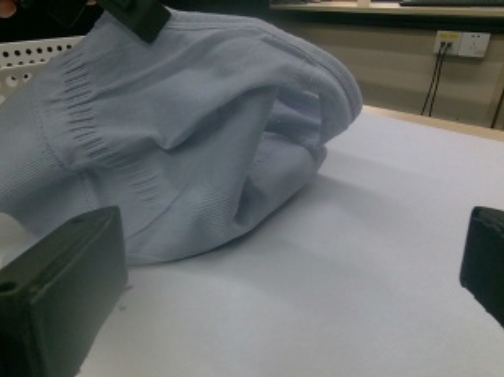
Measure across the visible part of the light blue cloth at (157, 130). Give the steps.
Physical span ≈ 15.8 cm
Edges: (81, 41), (245, 233)
Apparent span = √((245 − 81)² + (233 − 41)²) = 253 px
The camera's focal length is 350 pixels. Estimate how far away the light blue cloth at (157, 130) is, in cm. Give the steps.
Depth = focal length × physical span ÷ apparent span = 350 × 15.8 ÷ 253 = 21.9 cm
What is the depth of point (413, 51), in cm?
135.1
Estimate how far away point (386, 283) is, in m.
0.202
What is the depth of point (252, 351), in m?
0.166
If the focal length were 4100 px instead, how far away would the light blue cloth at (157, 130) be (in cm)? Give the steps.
Depth = focal length × physical span ÷ apparent span = 4100 × 15.8 ÷ 253 = 256.0 cm
